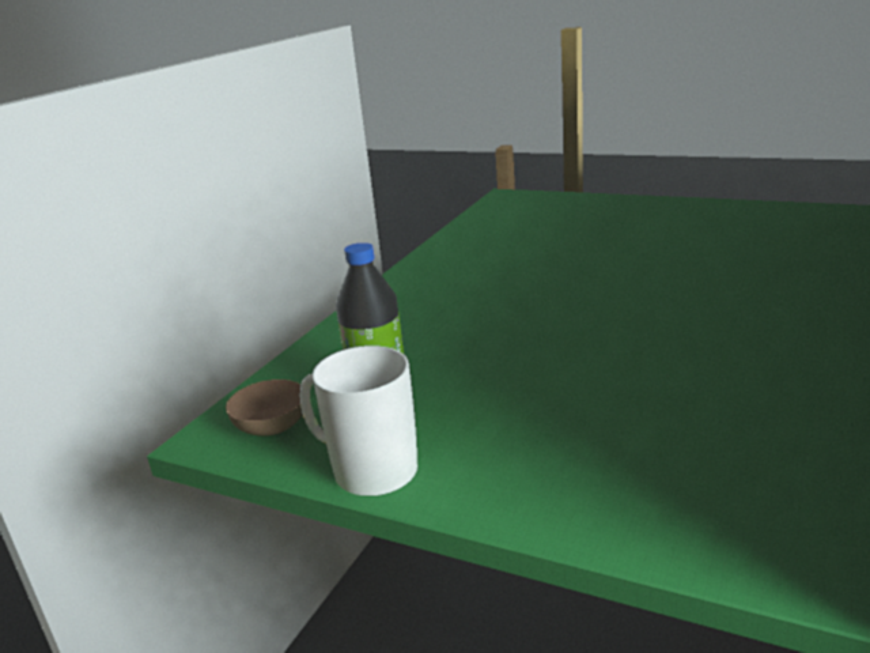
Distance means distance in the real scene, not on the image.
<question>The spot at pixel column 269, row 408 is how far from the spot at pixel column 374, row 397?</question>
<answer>0.241 metres.</answer>
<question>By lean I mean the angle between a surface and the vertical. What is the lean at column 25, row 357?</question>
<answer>0 deg.</answer>
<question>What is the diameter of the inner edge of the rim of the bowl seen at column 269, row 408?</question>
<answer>0.085 metres.</answer>
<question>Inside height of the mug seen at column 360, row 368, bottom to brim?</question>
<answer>0.110 metres.</answer>
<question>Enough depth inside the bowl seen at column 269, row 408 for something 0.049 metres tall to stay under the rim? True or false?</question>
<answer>False.</answer>
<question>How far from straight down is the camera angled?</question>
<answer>64 deg.</answer>
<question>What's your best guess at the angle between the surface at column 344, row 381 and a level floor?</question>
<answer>89 deg.</answer>
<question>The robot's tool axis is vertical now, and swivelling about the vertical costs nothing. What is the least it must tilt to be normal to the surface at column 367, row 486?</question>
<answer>86 deg.</answer>
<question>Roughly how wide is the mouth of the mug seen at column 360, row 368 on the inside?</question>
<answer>0.087 metres.</answer>
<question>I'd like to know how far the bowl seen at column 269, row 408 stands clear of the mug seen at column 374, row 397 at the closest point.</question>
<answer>0.043 metres.</answer>
